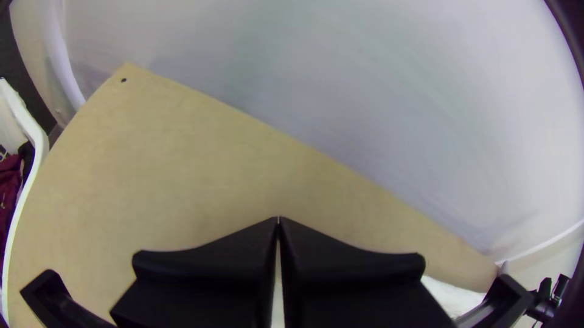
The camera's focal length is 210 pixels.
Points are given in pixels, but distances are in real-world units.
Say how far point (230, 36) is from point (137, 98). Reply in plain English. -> Best guess: 12.5 centimetres.
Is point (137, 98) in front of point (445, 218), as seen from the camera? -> Yes
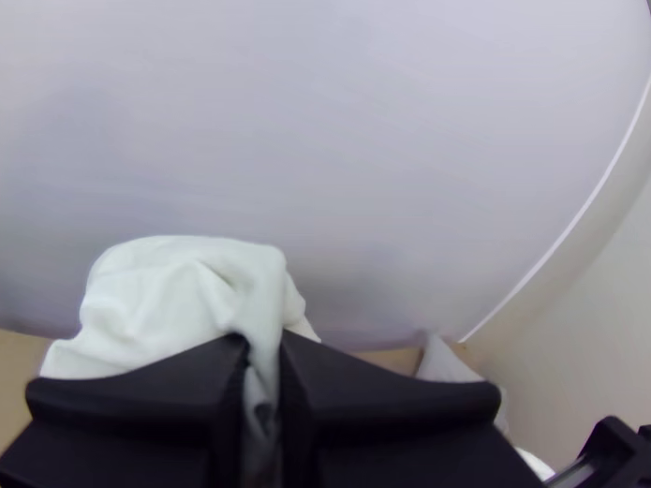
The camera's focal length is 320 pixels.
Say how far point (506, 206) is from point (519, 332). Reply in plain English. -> Best guess: 58.5 centimetres.
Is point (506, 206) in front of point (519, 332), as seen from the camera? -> Yes
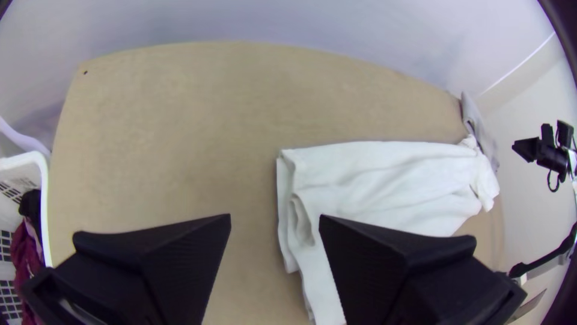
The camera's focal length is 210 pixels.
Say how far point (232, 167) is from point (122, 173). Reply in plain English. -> Best guess: 11.3 centimetres.
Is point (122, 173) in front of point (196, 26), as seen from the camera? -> Yes
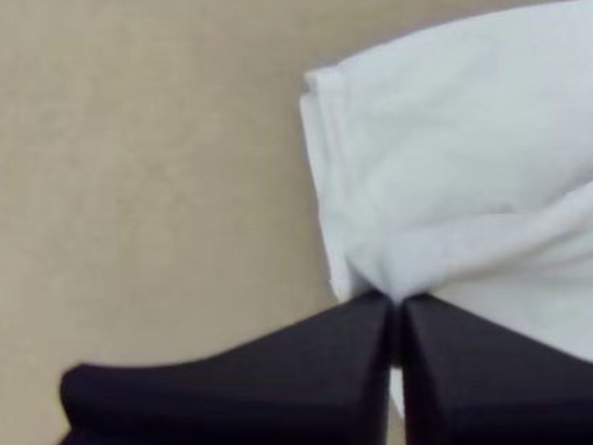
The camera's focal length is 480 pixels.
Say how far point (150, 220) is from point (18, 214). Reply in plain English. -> Best guess: 8.8 centimetres.
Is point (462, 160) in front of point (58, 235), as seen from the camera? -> Yes
